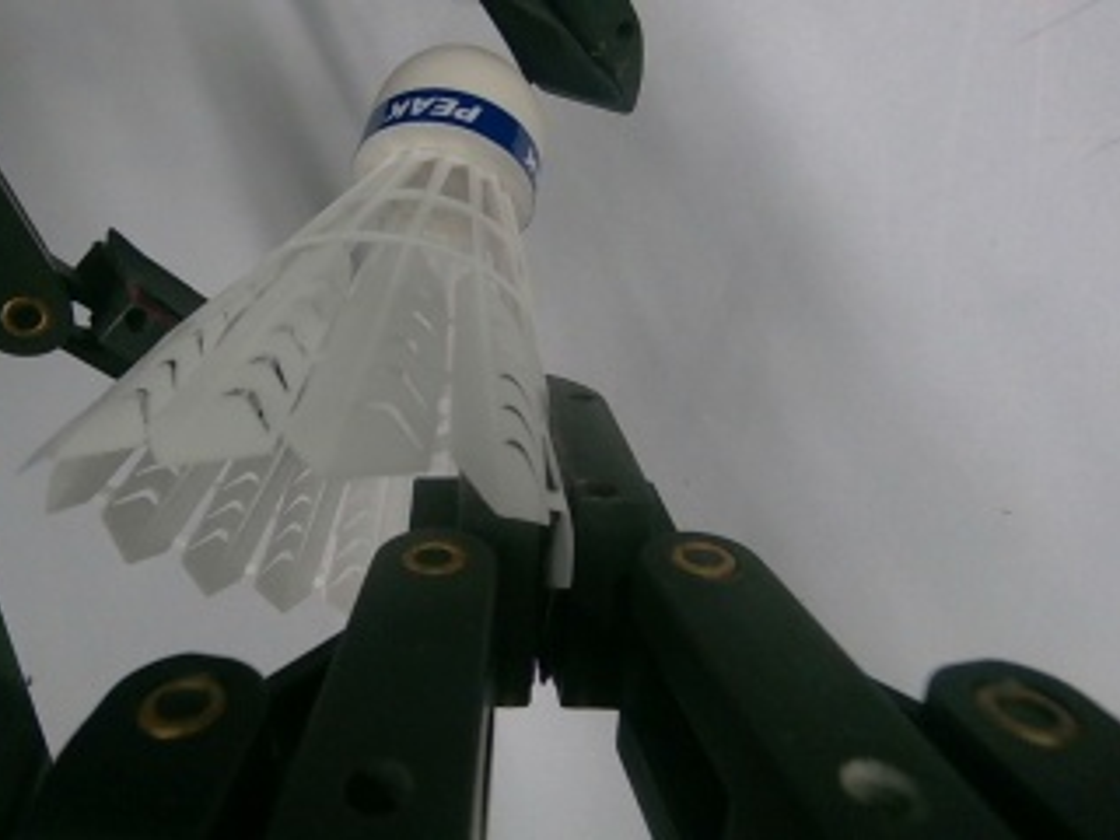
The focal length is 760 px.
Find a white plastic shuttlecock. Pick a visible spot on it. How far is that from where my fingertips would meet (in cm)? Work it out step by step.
Where the fingertips would meet: at (524, 464), depth ≈ 11.2 cm
White plastic shuttlecock: at (344, 376), depth ≈ 7.2 cm
Ahead = object depth - fingertip depth = 7.2 - 11.2 = -4.0 cm
Right of the fingertips ≈ -2.0 cm
Down from the fingertips ≈ -1.1 cm
Total distance = sqrt(ahead^2 + right^2 + down^2) = sqrt((-4.0)^2 + (-2.0)^2 + (-1.1)^2) = 4.6 cm
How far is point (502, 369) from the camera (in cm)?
7.8
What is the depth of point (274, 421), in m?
0.069
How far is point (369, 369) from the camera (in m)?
0.072
